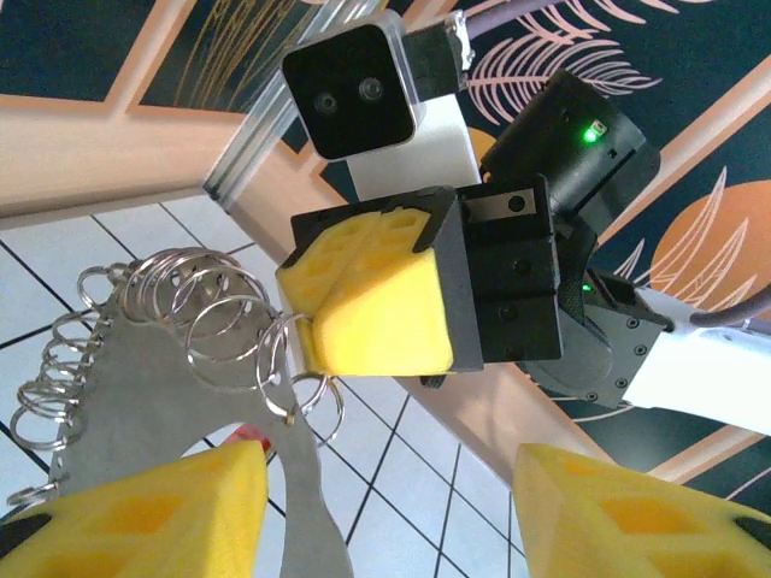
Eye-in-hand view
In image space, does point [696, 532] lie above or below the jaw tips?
Below.
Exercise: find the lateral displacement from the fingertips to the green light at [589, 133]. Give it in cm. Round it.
Right 9 centimeters.
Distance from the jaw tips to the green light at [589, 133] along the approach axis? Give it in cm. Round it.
16 centimeters.
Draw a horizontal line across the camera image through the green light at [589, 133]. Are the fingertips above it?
No.
